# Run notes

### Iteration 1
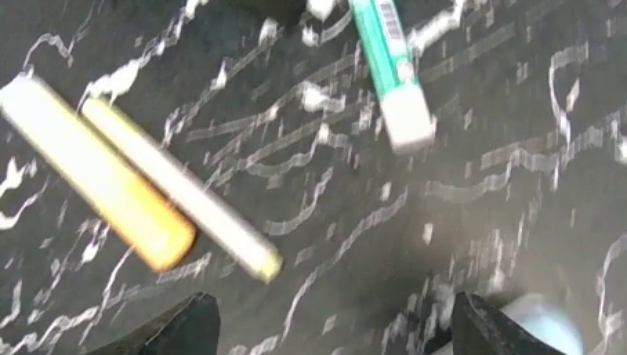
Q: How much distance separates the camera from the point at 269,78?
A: Around 29.2 centimetres.
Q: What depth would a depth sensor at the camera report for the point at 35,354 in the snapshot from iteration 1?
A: Around 29.4 centimetres.
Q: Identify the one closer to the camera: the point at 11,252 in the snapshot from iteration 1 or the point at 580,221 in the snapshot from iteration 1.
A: The point at 580,221 in the snapshot from iteration 1.

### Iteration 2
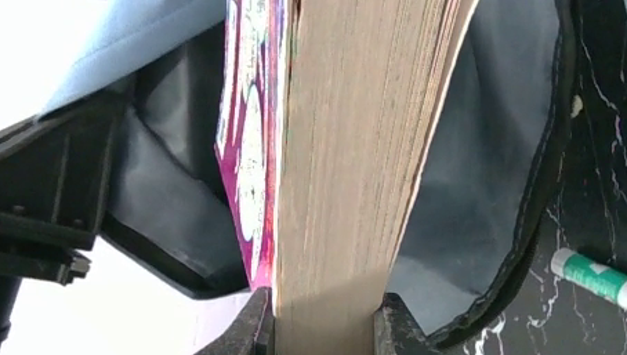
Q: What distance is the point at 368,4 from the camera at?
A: Around 10.0 centimetres.
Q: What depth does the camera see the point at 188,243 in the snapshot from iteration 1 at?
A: Around 27.9 centimetres.
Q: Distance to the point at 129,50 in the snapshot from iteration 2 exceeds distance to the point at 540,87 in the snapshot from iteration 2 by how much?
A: Around 4.1 centimetres.

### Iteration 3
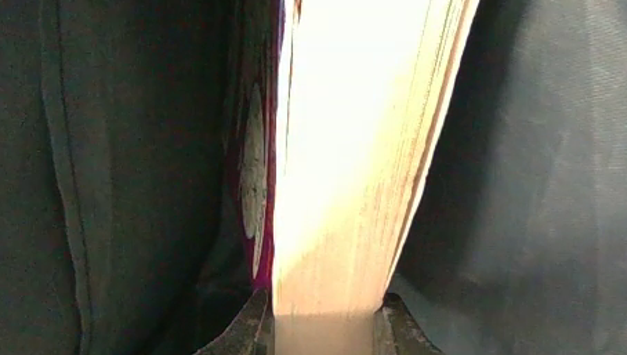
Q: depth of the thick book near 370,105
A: Around 10.6 centimetres.
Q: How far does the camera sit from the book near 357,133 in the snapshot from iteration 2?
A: Around 10.8 centimetres.

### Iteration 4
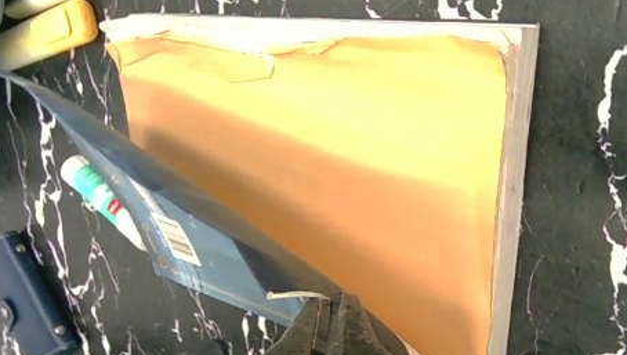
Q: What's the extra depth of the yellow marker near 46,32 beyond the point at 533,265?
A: Around 14.8 centimetres.
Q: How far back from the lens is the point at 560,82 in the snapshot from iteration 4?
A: Around 19.9 centimetres.
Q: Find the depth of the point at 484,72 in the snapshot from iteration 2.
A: Around 30.8 centimetres.
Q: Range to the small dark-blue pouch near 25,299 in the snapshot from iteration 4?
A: Around 48.8 centimetres.
